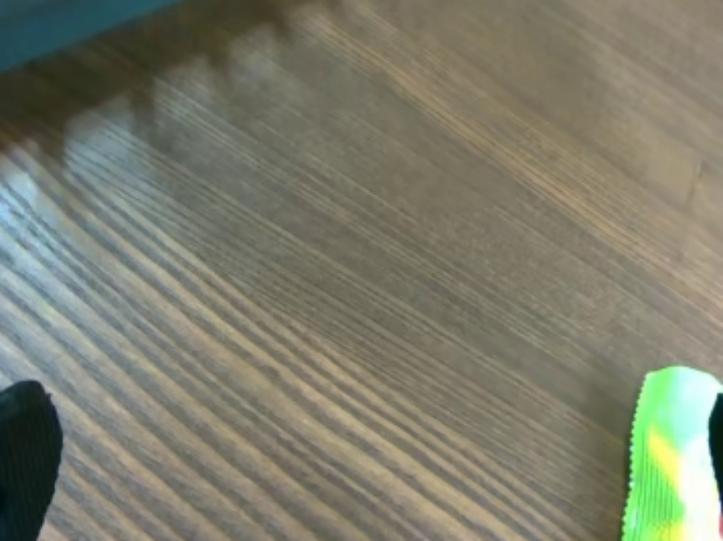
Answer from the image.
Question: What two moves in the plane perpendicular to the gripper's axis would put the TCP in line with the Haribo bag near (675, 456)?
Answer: right: 10.2cm, then down: 11.7cm

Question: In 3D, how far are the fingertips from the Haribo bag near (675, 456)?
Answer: roughly 18.2cm

